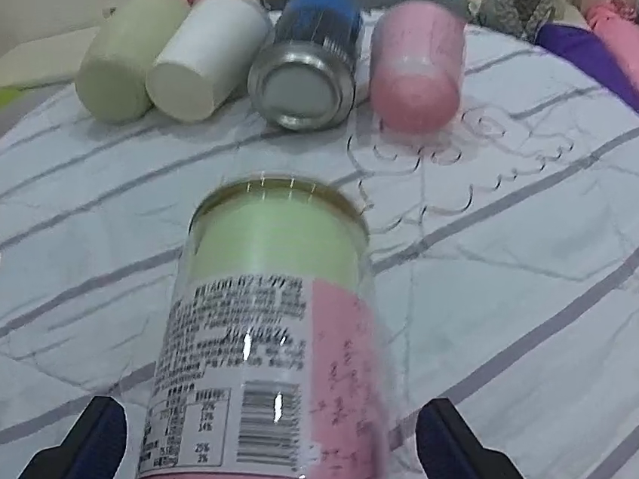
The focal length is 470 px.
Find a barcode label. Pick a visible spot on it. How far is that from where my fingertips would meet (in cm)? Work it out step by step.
Where the fingertips would meet: at (271, 412), depth ≈ 12.9 cm
Barcode label: at (271, 406), depth ≈ 9.8 cm
Forward = object depth - fingertip depth = 9.8 - 12.9 = -3.1 cm
Right of the fingertips ≈ 0.0 cm
Down from the fingertips ≈ -1.0 cm
Total distance = sqrt(forward^2 + right^2 + down^2) = sqrt((-3.1)^2 + 0.0^2 + (-1.0)^2) = 3.3 cm
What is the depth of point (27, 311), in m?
0.208
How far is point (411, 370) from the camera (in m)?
0.163
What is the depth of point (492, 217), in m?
0.206
